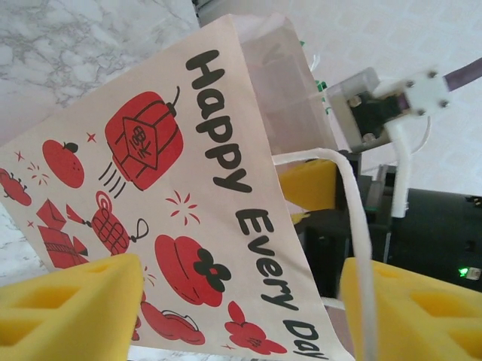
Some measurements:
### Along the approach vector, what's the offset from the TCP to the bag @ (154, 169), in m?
0.077

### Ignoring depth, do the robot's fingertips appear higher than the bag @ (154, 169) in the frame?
no

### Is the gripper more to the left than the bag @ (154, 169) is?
no

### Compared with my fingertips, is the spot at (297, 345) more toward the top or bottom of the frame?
bottom

